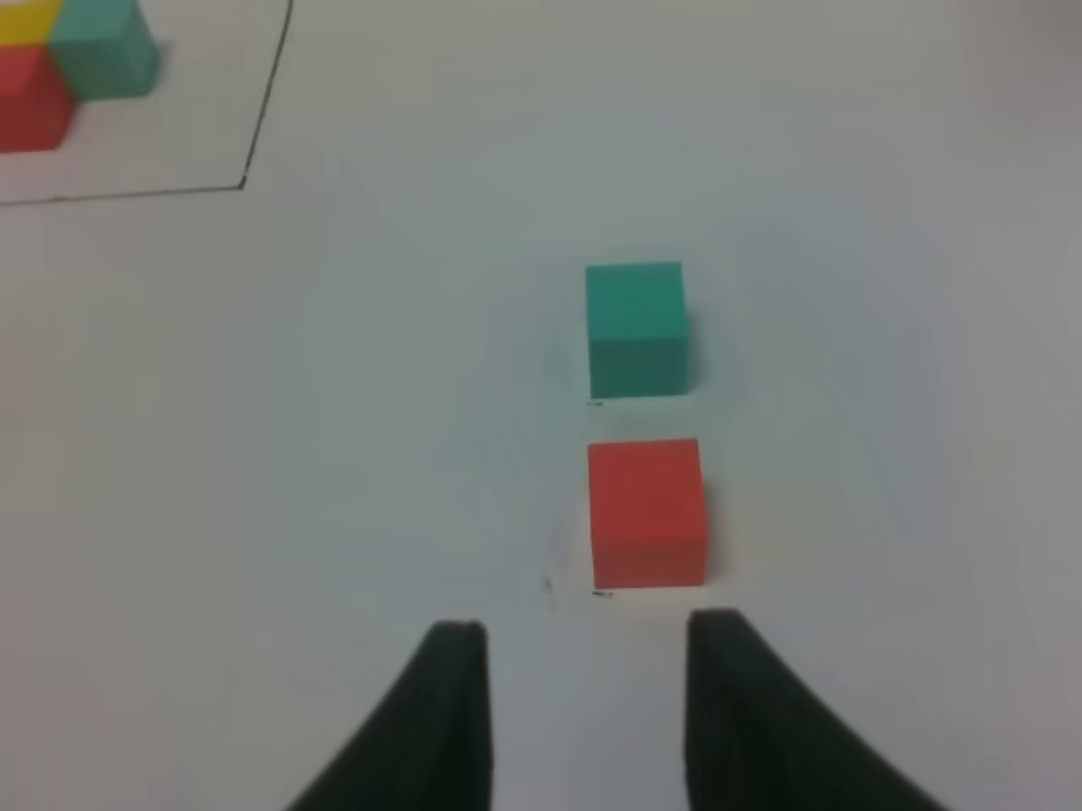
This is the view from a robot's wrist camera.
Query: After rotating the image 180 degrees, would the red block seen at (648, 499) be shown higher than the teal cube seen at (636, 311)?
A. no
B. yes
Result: B
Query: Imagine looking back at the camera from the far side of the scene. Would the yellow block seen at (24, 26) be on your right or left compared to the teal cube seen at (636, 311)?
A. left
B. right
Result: B
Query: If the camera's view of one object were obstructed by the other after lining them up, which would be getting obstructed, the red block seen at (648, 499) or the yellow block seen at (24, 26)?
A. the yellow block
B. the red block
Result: A
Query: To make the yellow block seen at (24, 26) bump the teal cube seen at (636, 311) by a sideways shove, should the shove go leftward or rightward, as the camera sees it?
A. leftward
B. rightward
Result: B
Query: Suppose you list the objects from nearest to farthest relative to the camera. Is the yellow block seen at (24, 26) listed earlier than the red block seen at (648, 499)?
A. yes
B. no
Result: B
